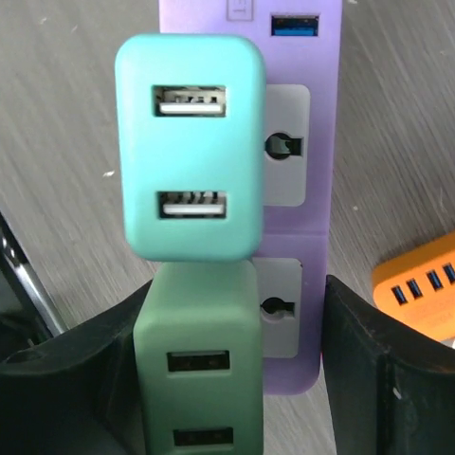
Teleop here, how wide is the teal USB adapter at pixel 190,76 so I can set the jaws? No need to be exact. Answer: 3 cm wide.
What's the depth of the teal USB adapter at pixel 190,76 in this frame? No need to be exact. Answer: Roughly 8 cm from the viewpoint.
